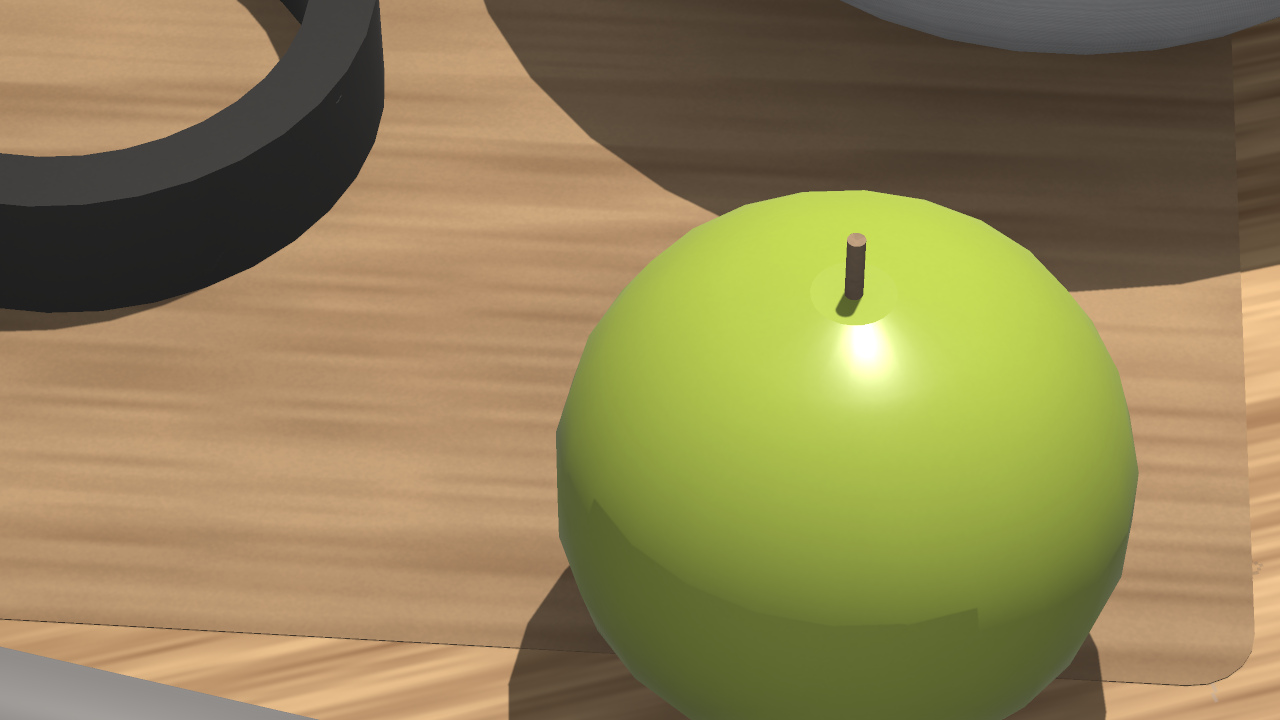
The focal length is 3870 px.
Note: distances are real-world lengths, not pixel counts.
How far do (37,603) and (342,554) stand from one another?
0.149 feet

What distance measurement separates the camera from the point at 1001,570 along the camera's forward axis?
50.5cm

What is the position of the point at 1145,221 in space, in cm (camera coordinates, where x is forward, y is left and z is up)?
(62.3, -8.1, 2.2)

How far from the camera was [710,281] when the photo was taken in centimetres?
51.8

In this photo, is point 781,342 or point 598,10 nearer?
point 781,342

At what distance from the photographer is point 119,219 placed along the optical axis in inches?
23.51

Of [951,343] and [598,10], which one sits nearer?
[951,343]

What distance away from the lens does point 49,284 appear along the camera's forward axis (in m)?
0.61

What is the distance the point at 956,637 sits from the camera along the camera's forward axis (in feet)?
1.66

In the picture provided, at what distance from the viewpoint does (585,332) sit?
60.8 centimetres

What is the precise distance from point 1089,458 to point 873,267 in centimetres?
3.8

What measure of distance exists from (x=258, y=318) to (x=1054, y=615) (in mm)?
155

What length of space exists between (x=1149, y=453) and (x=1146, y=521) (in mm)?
14

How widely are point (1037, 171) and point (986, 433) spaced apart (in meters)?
0.14

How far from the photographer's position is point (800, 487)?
1.640 feet

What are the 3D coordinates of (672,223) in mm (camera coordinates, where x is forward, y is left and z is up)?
(623, -5, 22)

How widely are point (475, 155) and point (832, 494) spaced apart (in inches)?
6.03

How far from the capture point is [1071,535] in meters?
0.51

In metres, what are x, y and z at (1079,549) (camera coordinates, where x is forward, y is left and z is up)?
(0.513, -0.058, -0.025)

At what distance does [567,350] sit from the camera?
1.985 feet

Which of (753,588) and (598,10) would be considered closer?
(753,588)
